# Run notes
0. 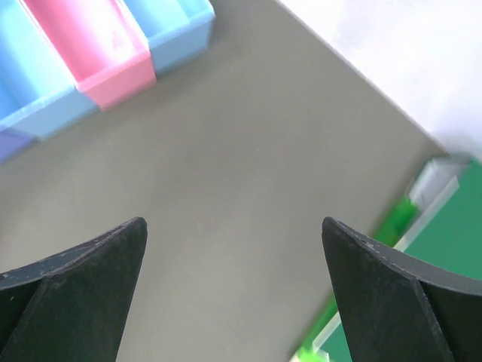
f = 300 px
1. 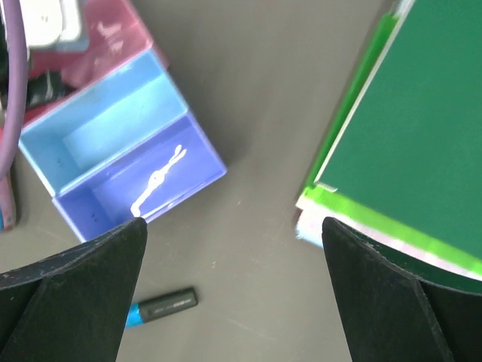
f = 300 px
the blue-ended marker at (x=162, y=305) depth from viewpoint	37 cm.
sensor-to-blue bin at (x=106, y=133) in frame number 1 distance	37 cm.
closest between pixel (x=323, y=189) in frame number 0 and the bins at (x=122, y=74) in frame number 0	The bins at (x=122, y=74) in frame number 0.
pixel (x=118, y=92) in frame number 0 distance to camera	32 cm.
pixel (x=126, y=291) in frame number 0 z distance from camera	12 cm.
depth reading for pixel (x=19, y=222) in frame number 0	32 cm.
